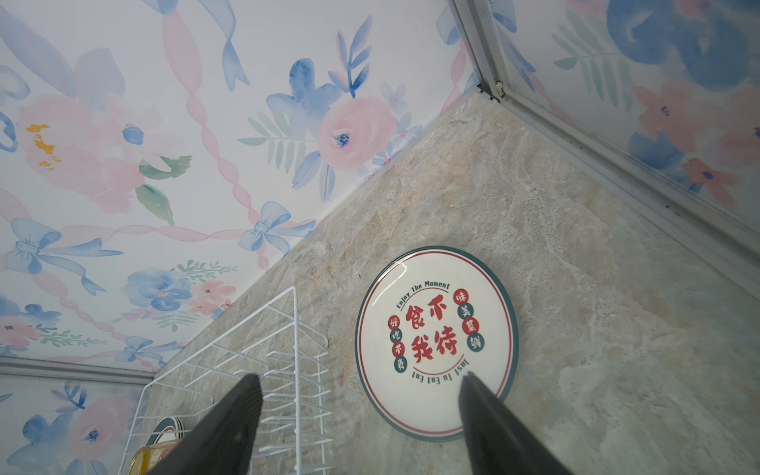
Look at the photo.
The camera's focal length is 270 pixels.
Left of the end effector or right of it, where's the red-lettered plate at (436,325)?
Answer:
right
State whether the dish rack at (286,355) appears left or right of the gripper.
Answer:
left
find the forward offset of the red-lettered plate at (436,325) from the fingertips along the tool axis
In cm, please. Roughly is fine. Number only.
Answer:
18
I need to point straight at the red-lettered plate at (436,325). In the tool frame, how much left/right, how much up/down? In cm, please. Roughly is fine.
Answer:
10 to the right; 15 down
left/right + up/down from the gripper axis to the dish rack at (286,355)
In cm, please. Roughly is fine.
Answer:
12 to the left; 29 down
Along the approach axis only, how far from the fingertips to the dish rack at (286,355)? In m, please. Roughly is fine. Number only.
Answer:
0.27
